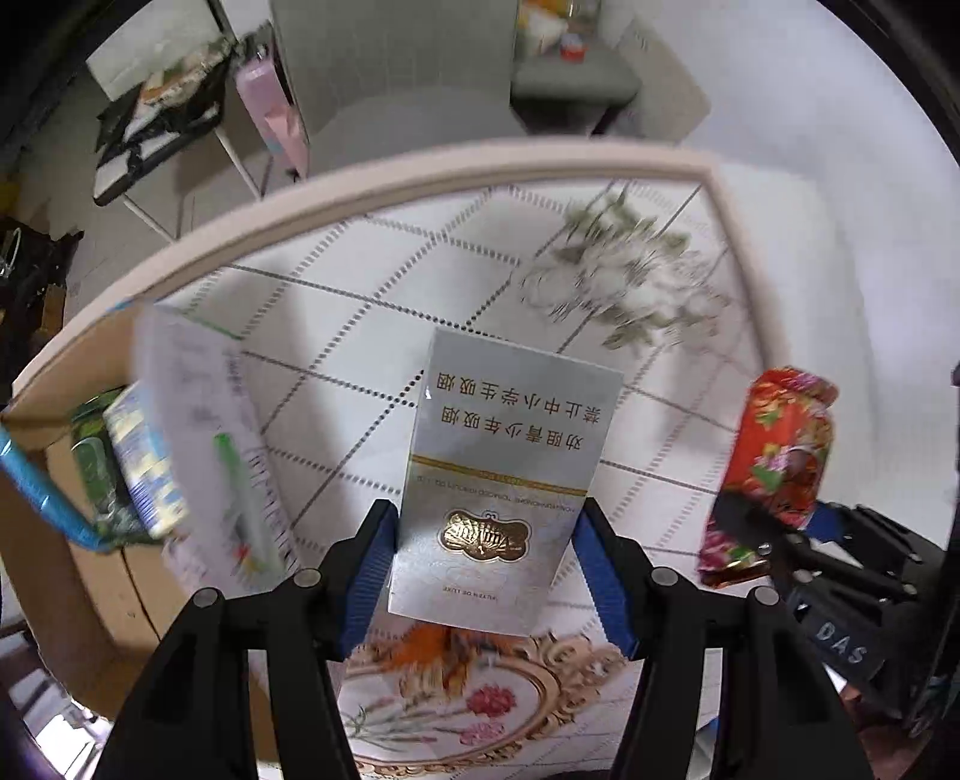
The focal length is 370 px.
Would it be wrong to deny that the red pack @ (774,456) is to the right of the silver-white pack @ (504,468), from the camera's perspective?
yes

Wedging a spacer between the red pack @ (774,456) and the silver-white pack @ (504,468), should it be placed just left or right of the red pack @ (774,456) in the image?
left

